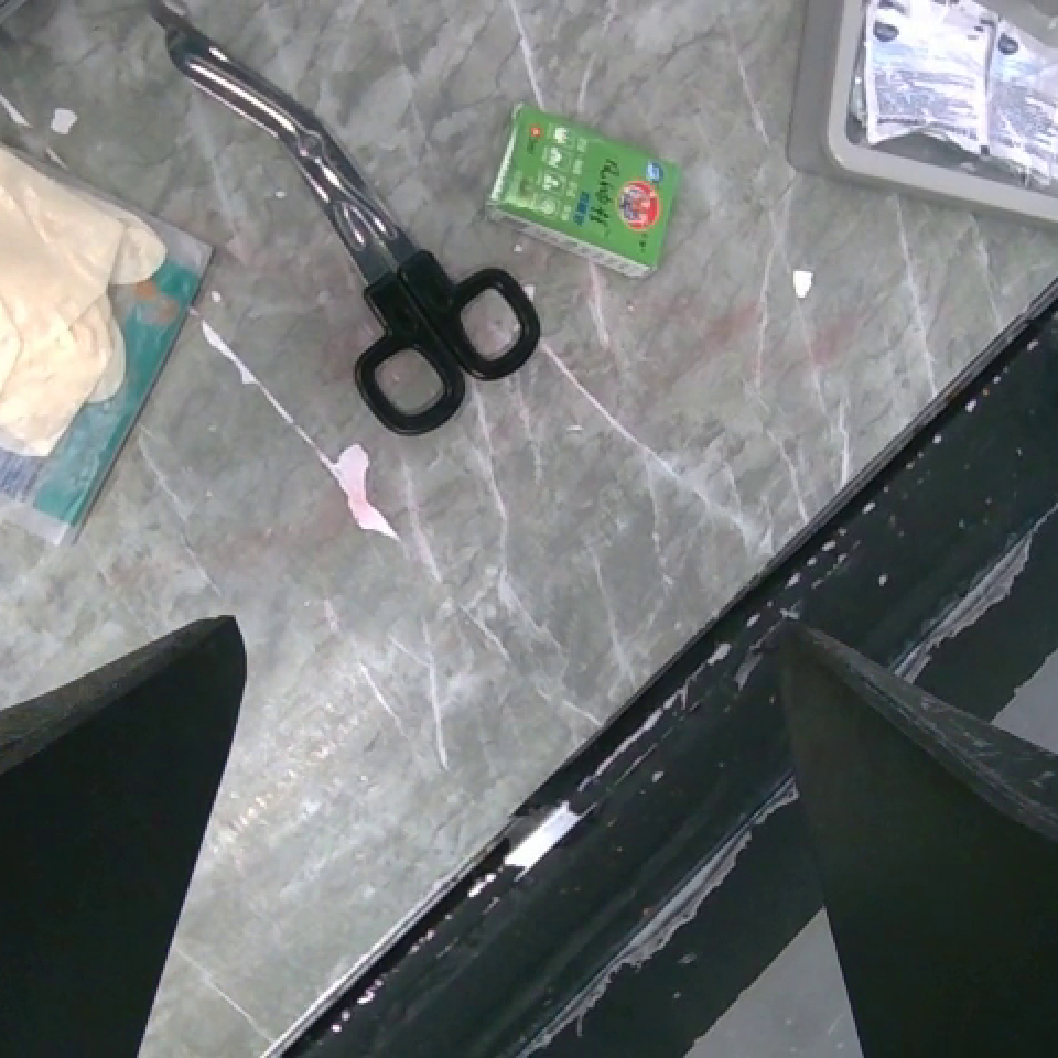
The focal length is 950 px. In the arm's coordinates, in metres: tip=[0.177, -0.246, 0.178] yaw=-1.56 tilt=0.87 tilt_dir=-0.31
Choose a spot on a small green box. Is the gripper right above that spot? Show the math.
Small green box: at (585, 188)
Spot straight below the gripper: (350, 549)
Gap right in the picture ≈ 0.069 m
Gap up in the picture ≈ 0.113 m
Picture right, in the arm's axes = (cos(yaw), sin(yaw)) = (cos(-1.56), sin(-1.56)) = (0.011, -1.000)
Picture up, in the arm's axes = (-sin(yaw), cos(yaw)) = (1.000, 0.011)
Move = gap right × picture right + gap up × picture up = 0.069 × (0.011, -1.000) + 0.113 × (1.000, 0.011) = (0.114, -0.068) m
Goal = tip + move = (0.177, -0.246) + (0.114, -0.068) = (0.291, -0.314) m
Distance to move = √(0.114² + (-0.068)²) = 0.133 m
Lined up (within 0.02 m)? 0.133 ≥ 0.02, so no
